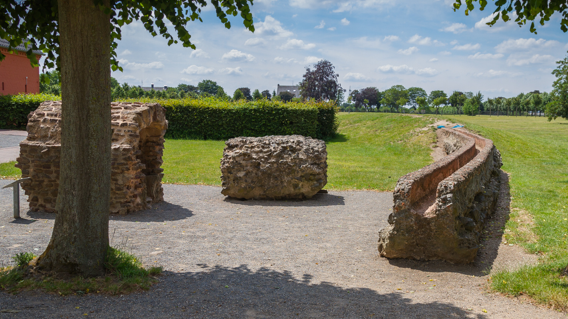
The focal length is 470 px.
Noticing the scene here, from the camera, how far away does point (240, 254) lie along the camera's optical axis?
6977 mm

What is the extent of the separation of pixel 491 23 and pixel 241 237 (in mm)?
5045

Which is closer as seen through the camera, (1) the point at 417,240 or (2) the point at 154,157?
(1) the point at 417,240

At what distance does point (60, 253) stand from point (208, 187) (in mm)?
7614

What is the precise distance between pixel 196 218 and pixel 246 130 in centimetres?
1825

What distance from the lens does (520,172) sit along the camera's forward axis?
16.2 m

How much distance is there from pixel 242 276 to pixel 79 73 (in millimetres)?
2990

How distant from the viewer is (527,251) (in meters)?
6.98

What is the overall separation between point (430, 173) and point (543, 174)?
428 inches

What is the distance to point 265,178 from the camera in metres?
11.0

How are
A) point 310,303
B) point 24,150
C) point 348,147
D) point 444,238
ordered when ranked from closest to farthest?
point 310,303
point 444,238
point 24,150
point 348,147

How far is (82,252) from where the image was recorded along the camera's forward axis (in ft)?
17.9

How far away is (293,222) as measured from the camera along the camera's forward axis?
9.12 m

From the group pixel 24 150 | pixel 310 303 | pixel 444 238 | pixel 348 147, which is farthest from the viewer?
pixel 348 147

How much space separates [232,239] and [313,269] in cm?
200

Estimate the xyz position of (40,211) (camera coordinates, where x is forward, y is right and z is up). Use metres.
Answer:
(9.61, -4.75, -1.03)

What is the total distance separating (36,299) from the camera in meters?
4.97

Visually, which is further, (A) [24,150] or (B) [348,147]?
(B) [348,147]

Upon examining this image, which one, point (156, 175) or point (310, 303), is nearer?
point (310, 303)

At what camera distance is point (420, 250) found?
645 cm

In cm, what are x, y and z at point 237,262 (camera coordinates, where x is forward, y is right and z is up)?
(658, -64, -143)

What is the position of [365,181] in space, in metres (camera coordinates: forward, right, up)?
(14.20, 2.51, -0.68)

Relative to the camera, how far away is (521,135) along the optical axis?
33.0 metres
